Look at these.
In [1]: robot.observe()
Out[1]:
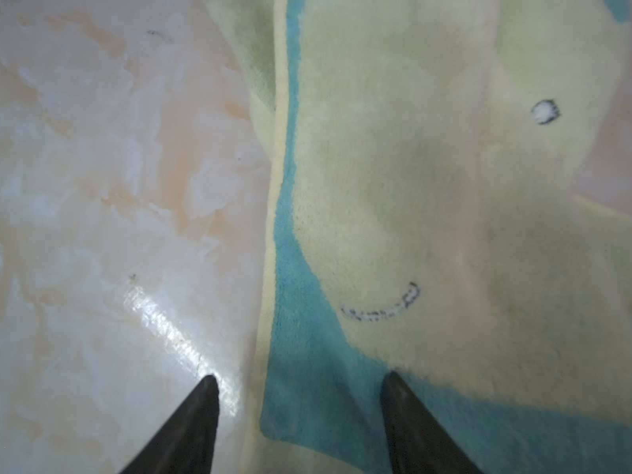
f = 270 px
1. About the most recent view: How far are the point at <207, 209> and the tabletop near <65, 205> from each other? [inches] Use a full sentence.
The distance separating the point at <207, 209> and the tabletop near <65, 205> is roughly 3.0 inches.
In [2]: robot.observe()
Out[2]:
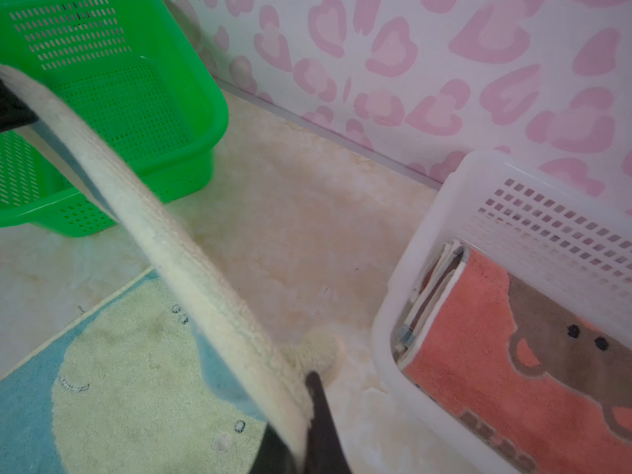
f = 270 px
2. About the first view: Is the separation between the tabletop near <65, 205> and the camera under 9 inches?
Yes
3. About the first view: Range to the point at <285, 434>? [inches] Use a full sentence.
From the lens, the point at <285, 434> is about 4.2 inches away.
